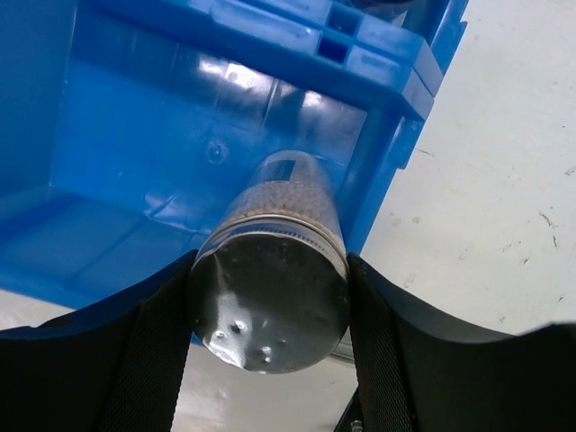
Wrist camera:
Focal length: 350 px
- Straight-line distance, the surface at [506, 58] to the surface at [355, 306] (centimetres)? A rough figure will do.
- 22 centimetres
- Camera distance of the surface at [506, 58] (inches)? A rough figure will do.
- 9 inches
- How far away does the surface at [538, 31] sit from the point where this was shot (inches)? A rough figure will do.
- 9 inches
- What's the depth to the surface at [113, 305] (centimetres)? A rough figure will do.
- 9 centimetres
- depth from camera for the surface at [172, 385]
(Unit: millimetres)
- 112 millimetres
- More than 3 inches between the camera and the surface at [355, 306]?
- yes
